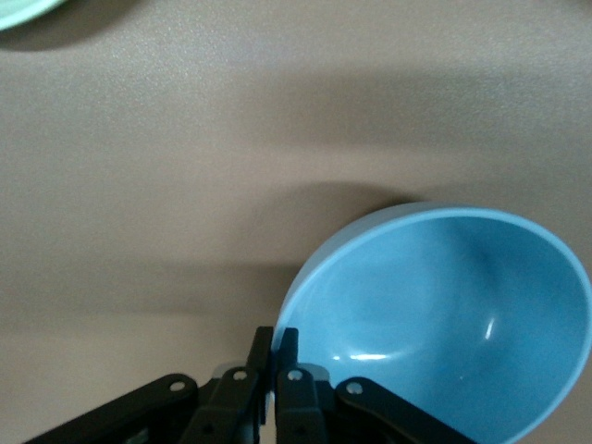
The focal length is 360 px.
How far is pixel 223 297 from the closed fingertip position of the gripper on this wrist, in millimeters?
54

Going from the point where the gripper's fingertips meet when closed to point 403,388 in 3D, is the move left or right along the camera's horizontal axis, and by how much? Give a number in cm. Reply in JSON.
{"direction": "right", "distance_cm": 6.6}

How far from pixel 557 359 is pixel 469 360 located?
0.131 feet

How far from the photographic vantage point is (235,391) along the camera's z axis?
10.9 centimetres

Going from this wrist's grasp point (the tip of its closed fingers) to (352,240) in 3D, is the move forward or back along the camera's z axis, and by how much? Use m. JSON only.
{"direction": "back", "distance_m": 0.039}

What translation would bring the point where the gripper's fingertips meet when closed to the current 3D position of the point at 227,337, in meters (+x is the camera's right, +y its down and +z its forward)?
(-0.032, 0.003, 0.047)

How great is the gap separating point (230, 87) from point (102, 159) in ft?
0.240

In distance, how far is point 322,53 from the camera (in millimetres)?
156

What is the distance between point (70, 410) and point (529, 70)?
0.325 m

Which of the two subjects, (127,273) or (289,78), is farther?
(127,273)

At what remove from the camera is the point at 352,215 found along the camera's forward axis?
0.602 ft

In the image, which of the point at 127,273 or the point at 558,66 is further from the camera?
the point at 127,273

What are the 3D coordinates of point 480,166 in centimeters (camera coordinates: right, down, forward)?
(8.8, -2.9, 17.3)

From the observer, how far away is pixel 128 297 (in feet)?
0.663

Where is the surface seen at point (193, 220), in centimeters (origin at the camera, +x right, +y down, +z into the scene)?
(-5.4, -0.3, 18.5)

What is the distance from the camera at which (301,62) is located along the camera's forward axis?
15.8cm

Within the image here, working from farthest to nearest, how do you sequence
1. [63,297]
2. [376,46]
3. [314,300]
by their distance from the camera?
1. [63,297]
2. [314,300]
3. [376,46]

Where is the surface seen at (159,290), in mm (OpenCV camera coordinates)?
(-78, 36, 200)

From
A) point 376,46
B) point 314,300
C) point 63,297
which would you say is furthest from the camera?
point 63,297

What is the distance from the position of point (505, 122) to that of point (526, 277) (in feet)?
0.235

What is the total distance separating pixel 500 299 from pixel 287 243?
0.110 m

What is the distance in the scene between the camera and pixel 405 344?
0.196 m

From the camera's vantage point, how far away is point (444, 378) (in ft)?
0.611

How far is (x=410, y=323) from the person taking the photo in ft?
0.637

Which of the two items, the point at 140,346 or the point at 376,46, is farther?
the point at 140,346

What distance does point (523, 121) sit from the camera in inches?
6.52

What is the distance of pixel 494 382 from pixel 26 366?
0.269 m
